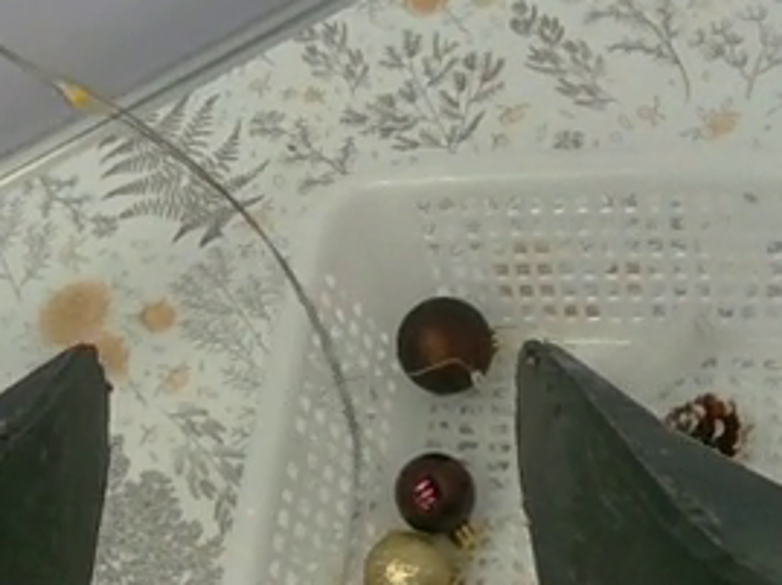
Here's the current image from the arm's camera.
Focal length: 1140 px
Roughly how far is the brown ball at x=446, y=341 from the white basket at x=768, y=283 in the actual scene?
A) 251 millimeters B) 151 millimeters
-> B) 151 millimeters
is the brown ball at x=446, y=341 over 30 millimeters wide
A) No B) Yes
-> B) Yes
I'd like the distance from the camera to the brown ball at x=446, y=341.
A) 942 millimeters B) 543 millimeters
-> B) 543 millimeters
